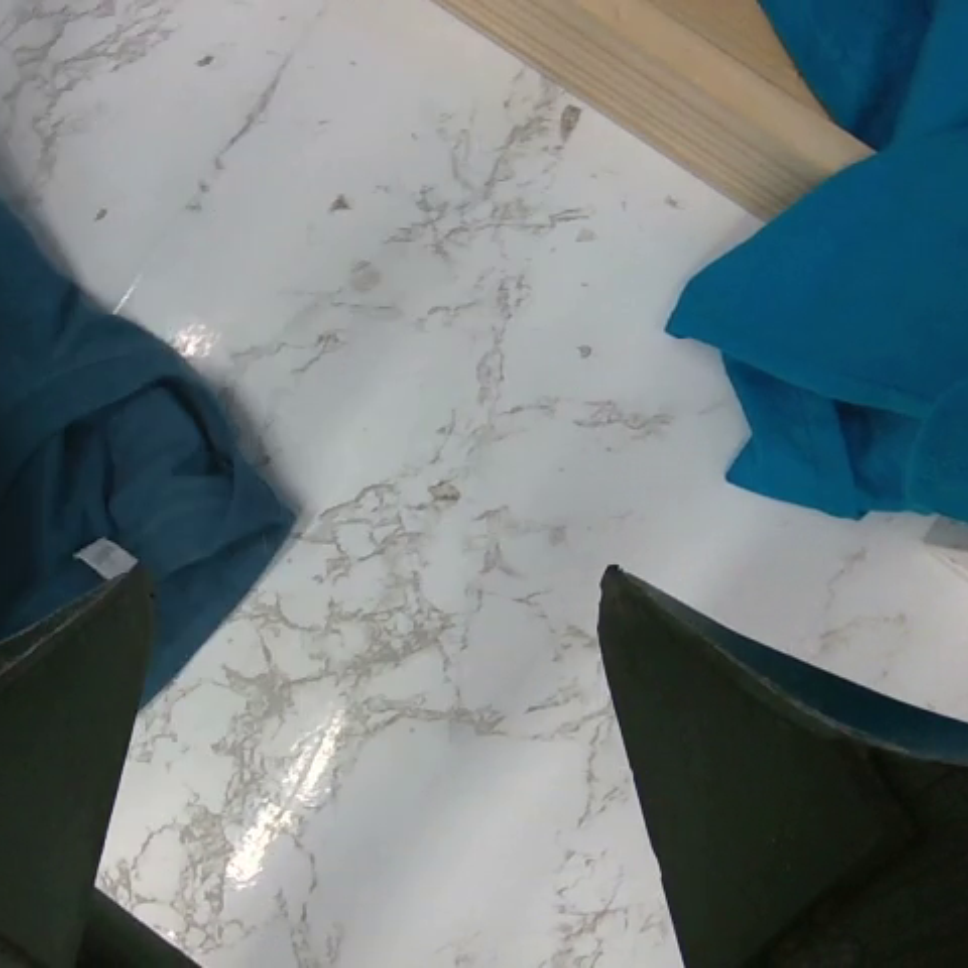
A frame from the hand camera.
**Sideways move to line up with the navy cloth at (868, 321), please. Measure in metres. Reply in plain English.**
The TCP must translate sideways to align with the navy cloth at (868, 321), by 0.150 metres right.

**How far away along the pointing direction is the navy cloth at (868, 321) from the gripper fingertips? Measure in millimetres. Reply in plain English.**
The approach depth from the fingertips to the navy cloth at (868, 321) is about 110 millimetres.

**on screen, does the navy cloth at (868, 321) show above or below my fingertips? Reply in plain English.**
In the frame, the navy cloth at (868, 321) is above the fingertips.

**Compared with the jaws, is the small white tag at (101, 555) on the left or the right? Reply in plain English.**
From the hand's current position, the small white tag at (101, 555) is to the left.

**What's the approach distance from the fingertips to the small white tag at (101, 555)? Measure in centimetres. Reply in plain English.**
Only counting the approach direction, the small white tag at (101, 555) is forward of the fingertip plane by 10.7 centimetres.

